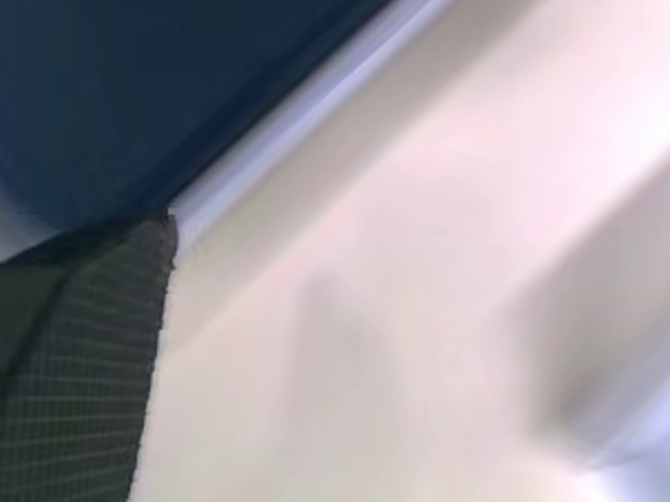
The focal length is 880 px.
Which sits in front relative to the camera, the spot at pixel <65, 458> or the spot at pixel <144, 339>? Answer: the spot at pixel <65, 458>
Quick one: depth of the spot at pixel <390, 228>? Answer: 151 millimetres
How far back from the lens is the spot at pixel <556, 275>? Answer: 153 millimetres
Say the depth of the spot at pixel <449, 259>. Answer: 152 millimetres
What's the straight distance from the spot at pixel <556, 275> over to the spot at pixel <489, 281>? Answer: 12 millimetres
